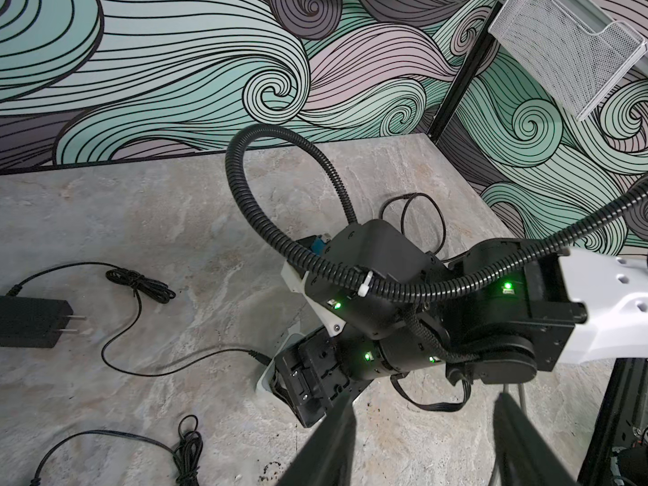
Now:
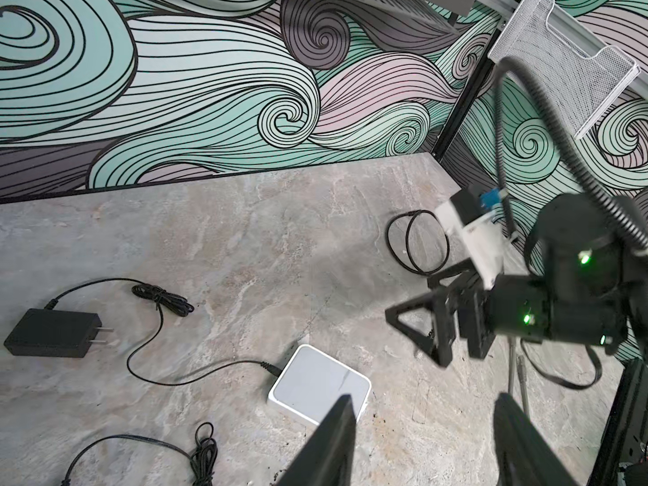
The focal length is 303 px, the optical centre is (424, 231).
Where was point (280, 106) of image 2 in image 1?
[267, 79]
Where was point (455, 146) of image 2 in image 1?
[452, 127]
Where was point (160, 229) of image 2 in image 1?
[137, 209]
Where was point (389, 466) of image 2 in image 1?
[384, 456]
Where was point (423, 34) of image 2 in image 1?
[420, 4]
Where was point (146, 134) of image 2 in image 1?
[118, 105]
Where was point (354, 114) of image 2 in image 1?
[346, 90]
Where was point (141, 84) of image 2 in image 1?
[109, 48]
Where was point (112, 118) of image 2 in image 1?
[78, 87]
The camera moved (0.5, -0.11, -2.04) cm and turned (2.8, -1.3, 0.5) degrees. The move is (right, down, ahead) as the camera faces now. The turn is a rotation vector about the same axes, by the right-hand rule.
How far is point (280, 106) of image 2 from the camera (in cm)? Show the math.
Match in image 1: (267, 79)
Lens distortion: small, but non-square pixels can throw off triangulation
Estimated depth ≈ 53.8 cm
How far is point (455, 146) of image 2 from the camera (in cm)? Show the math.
Match in image 1: (452, 127)
Lens distortion: small
With the camera's turn undone = (452, 127) rotated by (-2.8, 1.3, -0.5) degrees = (458, 143)
Shift in x = 458 − 455 = 3 px, too small to triangulate
Estimated depth ≈ 92.4 cm
